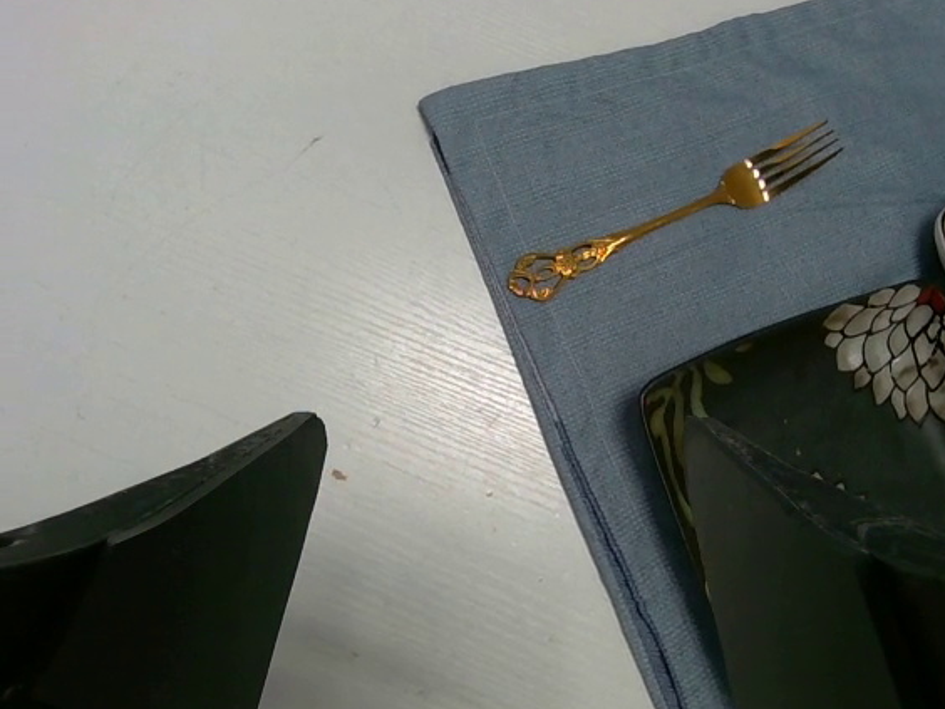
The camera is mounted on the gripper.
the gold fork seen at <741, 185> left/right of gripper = Right.
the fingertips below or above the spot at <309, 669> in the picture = Above.
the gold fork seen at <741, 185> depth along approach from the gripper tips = 23.0 cm.
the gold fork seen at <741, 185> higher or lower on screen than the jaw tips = Higher.
